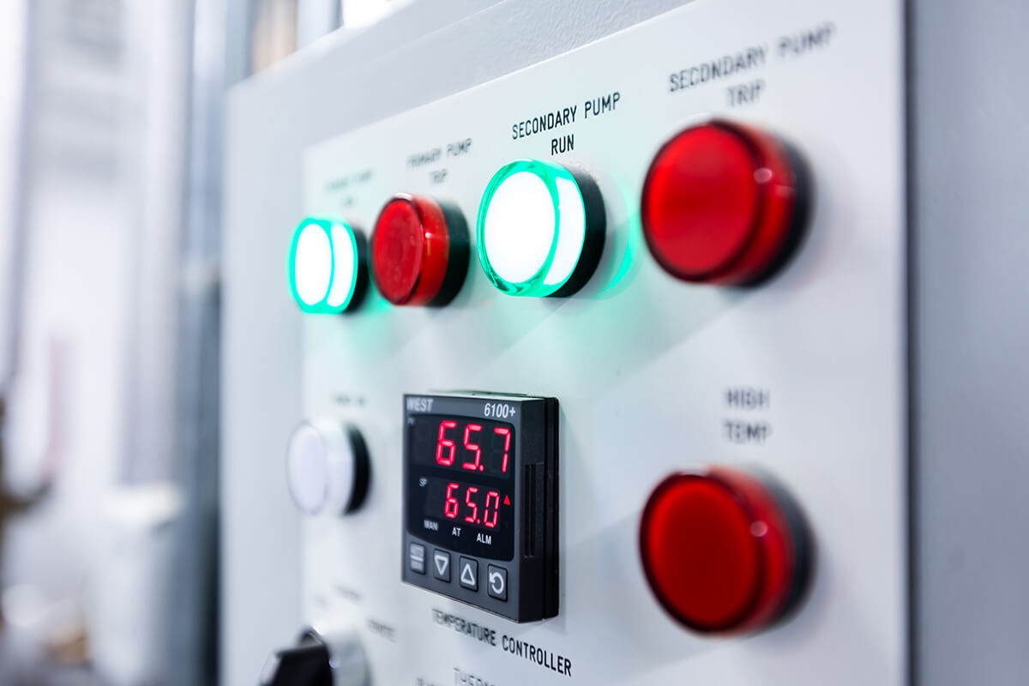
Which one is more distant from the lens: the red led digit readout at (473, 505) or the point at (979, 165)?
The red led digit readout at (473, 505).

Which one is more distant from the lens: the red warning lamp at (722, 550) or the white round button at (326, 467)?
The white round button.

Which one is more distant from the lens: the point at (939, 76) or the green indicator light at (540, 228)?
The green indicator light at (540, 228).

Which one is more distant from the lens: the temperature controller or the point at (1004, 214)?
The temperature controller.

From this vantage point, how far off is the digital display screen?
24.7 cm.

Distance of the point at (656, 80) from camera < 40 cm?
Yes.

